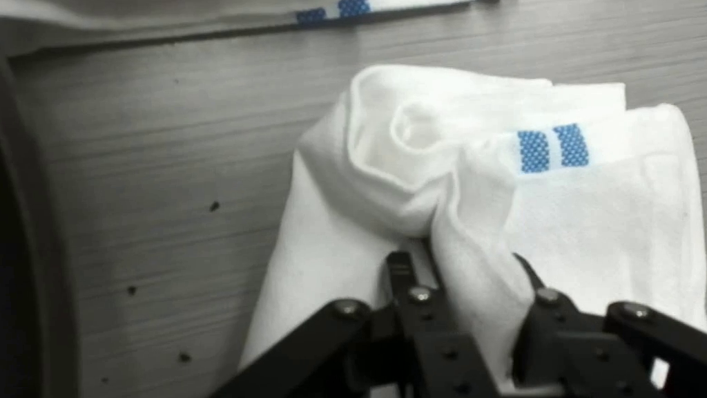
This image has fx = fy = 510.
Q: Tell me the distance from the viewpoint to the rumpled white towel located at column 594, row 229.
A: approximately 169 millimeters
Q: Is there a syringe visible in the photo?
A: No, there is no syringe visible in the photo.
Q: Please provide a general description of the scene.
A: A dark gripper is positioned at a bunched white cloth on a grey surface with fine streaks. Another piece of white fabric is partly visible at the top left, and the curved edge of a dark object appears at the left. A few small dark specks are scattered on the surface.
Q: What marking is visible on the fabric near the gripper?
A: Two short blue stripes
Q: From the camera, how far is the surface at column 189, row 338?
A: approximately 160 millimeters
